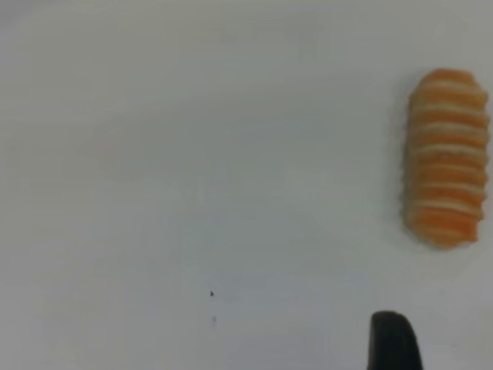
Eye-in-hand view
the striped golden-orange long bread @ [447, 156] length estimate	15.1 centimeters
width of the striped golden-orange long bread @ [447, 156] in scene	6.4 centimeters
